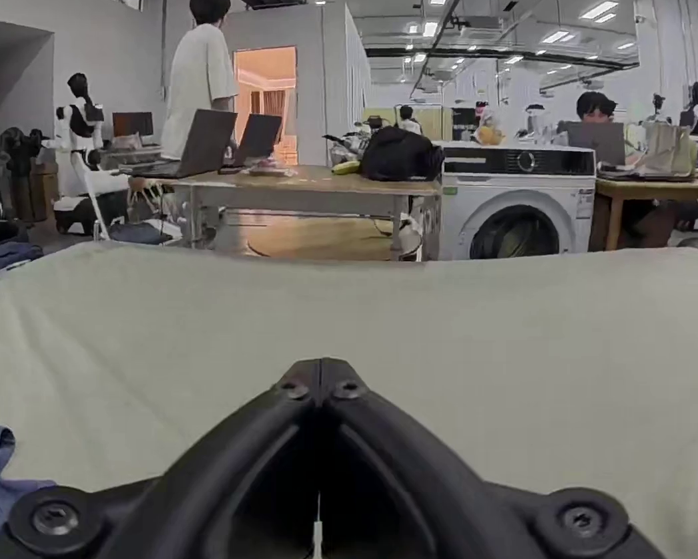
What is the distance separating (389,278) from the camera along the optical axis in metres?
0.855

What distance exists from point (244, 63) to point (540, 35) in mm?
6404

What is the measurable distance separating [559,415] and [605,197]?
125.9 centimetres

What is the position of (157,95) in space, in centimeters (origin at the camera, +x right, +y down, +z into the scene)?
(-303.7, -280.7, 498.7)

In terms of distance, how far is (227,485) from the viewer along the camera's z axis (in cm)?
7.1

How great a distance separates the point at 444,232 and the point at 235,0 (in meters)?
6.327

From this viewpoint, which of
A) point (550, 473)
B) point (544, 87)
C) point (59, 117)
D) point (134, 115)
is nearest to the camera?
point (550, 473)

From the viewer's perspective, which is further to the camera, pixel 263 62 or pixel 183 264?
pixel 263 62

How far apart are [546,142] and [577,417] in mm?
1175

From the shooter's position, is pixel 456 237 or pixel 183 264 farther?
pixel 456 237

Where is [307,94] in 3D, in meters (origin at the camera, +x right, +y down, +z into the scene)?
(-0.630, -2.920, 5.508)

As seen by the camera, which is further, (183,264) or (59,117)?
(59,117)

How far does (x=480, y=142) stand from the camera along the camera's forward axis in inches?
50.24

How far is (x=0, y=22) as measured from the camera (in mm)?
2163

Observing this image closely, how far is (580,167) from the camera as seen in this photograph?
114.6cm

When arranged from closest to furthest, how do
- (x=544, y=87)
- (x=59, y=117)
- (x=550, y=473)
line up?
(x=550, y=473)
(x=59, y=117)
(x=544, y=87)

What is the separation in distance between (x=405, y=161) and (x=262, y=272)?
57.2cm

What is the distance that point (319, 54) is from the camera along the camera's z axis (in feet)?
17.244

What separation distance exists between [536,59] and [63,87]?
28.025ft

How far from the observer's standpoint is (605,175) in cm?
117.9

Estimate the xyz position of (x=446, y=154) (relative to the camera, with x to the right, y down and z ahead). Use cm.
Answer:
(32.8, -40.1, 118.7)

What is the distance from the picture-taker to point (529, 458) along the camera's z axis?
1.137 ft

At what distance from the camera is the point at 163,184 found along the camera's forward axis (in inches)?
40.75
